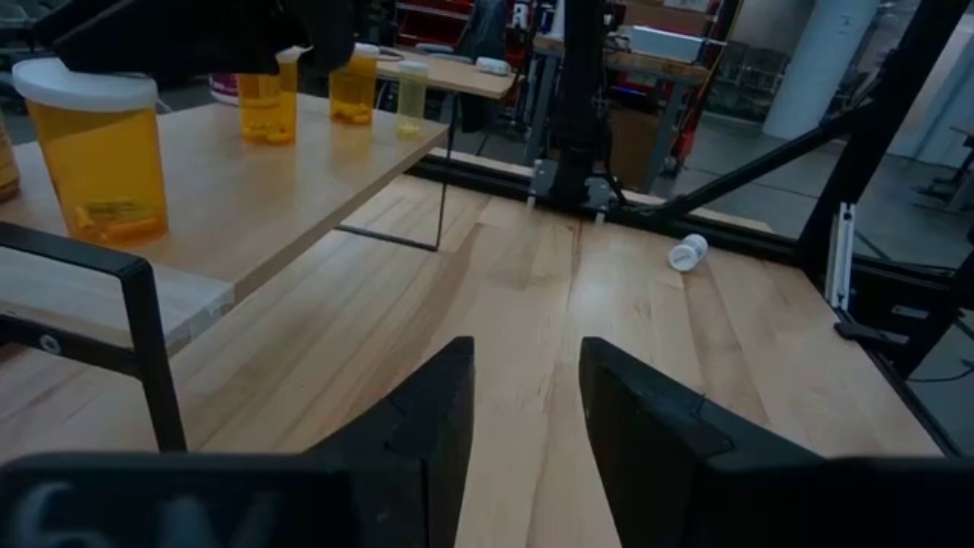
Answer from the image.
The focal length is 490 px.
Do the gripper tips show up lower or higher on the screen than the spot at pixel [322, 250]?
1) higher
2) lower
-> 2) lower
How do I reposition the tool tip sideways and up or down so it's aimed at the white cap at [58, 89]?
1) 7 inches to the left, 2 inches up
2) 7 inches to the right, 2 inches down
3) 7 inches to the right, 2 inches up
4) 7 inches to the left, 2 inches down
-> 1) 7 inches to the left, 2 inches up
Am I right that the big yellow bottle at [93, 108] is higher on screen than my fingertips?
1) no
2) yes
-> 2) yes
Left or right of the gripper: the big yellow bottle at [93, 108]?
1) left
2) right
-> 1) left
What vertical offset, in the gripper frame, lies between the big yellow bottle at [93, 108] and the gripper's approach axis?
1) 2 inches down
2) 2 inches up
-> 2) 2 inches up
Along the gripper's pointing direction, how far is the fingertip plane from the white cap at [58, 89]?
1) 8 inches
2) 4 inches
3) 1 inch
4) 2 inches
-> 2) 4 inches
